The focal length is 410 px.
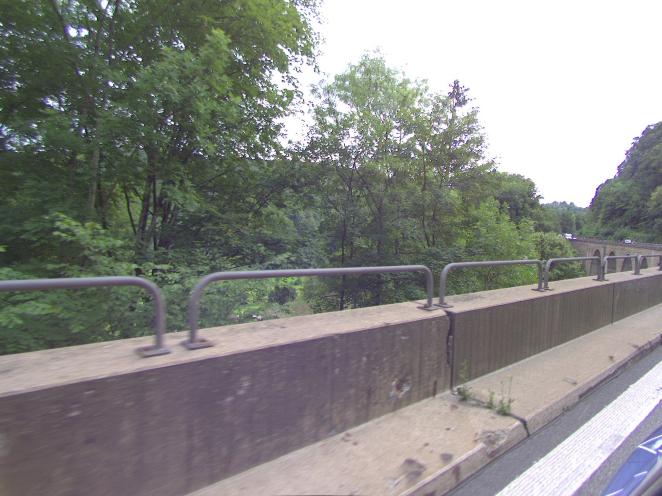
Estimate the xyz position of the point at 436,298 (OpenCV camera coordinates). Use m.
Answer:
(4.67, 2.15, 18.41)

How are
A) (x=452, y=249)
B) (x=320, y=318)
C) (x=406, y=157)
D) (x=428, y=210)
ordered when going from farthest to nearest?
(x=428, y=210)
(x=320, y=318)
(x=452, y=249)
(x=406, y=157)

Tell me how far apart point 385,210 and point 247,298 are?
36.3ft

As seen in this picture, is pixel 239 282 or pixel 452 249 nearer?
pixel 239 282

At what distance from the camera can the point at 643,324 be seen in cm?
706

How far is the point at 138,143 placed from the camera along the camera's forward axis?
10.2 metres

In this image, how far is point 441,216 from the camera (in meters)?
18.9

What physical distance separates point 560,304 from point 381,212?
554 inches

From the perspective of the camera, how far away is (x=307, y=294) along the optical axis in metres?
21.6

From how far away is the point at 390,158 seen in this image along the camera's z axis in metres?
14.0

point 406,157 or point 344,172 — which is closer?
point 406,157

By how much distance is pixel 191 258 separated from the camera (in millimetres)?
11160

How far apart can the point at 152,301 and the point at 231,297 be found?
166cm

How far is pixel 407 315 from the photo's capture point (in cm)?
1934

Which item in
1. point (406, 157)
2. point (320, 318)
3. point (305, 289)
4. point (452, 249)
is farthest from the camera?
point (305, 289)

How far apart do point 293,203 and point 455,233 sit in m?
7.45

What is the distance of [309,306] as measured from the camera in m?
21.4

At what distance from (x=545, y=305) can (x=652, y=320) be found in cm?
398

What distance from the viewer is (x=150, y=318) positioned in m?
9.49

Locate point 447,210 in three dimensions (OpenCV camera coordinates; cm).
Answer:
(451, -141, 1604)

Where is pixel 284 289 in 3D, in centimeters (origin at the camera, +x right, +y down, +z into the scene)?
(-162, 139, 1443)

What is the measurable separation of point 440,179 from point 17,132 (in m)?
15.0

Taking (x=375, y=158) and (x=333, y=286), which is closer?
(x=375, y=158)
